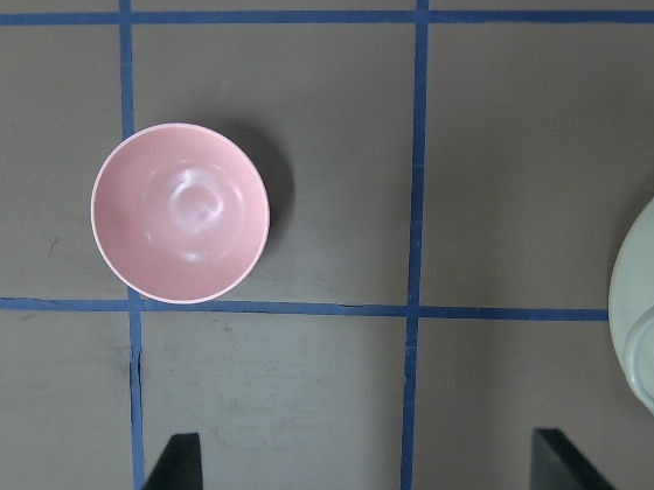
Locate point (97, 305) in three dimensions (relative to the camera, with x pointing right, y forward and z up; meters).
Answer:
(-0.201, 0.471, -0.053)

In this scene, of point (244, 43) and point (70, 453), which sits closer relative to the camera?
point (244, 43)

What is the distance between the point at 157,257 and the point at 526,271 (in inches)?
11.96

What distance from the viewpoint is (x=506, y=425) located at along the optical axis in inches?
18.35

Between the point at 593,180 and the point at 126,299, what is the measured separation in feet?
1.32

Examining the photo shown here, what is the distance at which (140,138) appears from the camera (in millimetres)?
399

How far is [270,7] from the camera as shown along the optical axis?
436 mm

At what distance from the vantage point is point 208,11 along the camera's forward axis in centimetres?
43.8

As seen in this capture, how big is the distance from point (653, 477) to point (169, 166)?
486mm

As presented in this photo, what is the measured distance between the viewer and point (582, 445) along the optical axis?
0.47 meters

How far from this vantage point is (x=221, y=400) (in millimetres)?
476

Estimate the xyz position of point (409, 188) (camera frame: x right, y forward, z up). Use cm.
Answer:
(6.8, 44.7, 4.7)

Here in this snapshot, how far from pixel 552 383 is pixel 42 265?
0.45 meters

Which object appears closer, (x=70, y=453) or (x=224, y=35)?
(x=224, y=35)

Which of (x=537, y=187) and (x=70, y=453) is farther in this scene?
(x=70, y=453)

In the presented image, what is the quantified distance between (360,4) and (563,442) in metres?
0.38

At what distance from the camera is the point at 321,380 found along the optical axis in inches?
18.48

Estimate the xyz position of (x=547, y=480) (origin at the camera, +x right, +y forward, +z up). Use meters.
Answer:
(0.055, 0.135, -0.059)

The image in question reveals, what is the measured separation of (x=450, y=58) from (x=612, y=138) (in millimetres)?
144

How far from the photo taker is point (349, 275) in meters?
0.46

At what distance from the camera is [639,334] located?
1.082ft
